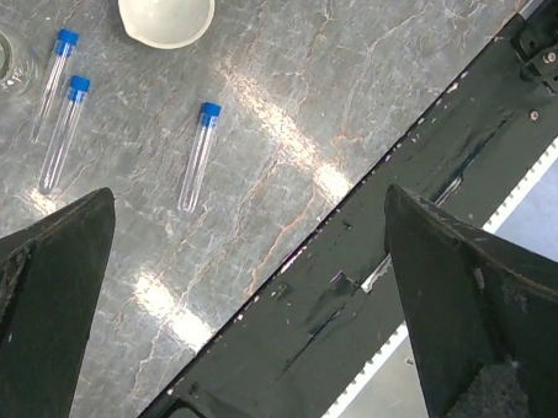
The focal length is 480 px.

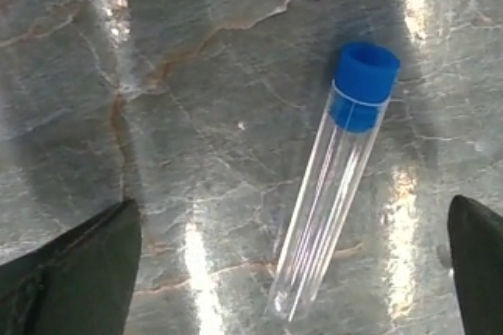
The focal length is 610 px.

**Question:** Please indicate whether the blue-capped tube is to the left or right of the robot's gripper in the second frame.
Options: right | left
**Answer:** right

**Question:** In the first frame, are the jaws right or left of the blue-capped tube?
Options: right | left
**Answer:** right

